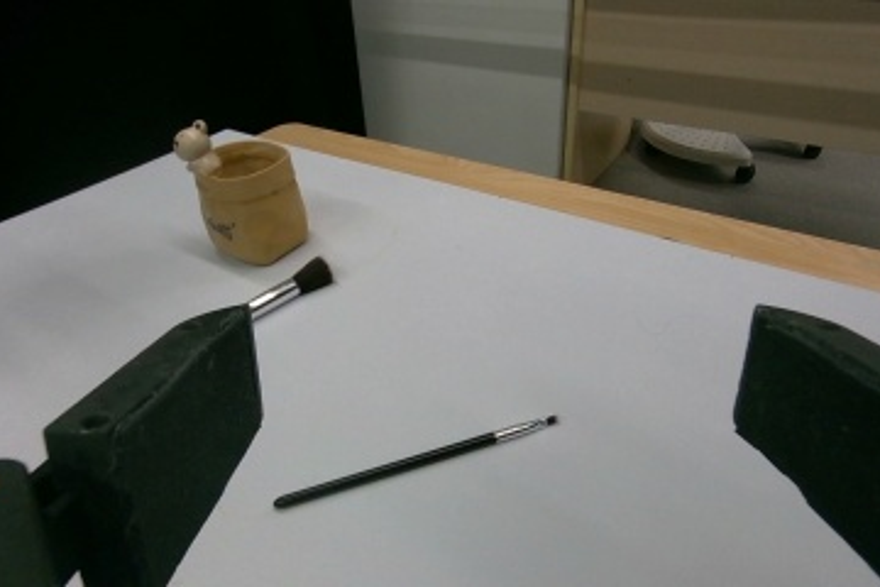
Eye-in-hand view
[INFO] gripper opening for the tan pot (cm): 7.2
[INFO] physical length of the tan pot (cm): 10.3
